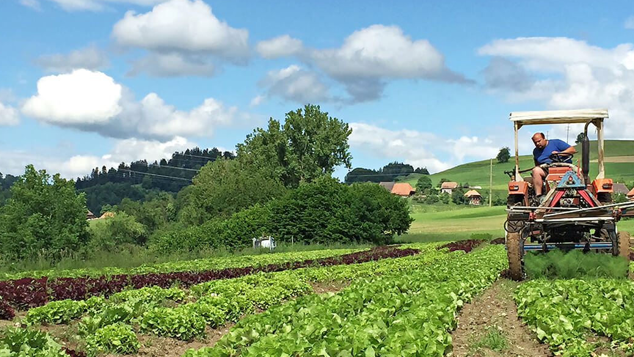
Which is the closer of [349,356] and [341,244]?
[349,356]

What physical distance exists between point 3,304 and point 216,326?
10.2ft

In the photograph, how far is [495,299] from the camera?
42.3 ft

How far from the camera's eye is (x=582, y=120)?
1510cm

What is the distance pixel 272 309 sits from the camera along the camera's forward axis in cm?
966

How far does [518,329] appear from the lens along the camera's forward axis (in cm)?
979

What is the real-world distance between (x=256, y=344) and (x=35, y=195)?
4767cm

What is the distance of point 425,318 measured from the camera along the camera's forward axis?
27.9 feet

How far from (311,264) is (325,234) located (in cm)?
3450

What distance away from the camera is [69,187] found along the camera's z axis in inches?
2034

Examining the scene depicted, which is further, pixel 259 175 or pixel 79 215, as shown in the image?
pixel 259 175

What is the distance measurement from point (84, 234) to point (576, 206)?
4521cm

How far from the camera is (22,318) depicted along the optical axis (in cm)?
959

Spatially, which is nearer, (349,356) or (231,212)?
(349,356)

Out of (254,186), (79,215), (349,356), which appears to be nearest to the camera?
(349,356)

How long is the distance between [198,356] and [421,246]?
36937mm

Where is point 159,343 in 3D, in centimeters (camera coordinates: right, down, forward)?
(-207, 216, 868)

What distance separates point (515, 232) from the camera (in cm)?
1402

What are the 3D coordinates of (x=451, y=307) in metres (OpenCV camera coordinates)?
(1.99, 1.91, 9.96)

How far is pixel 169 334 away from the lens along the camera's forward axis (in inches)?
355

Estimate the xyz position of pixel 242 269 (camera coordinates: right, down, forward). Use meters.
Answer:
(-2.16, 2.62, 19.19)

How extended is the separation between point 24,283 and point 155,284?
103 inches

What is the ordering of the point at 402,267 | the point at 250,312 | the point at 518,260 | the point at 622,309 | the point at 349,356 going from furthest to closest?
the point at 402,267 > the point at 518,260 > the point at 250,312 > the point at 622,309 > the point at 349,356
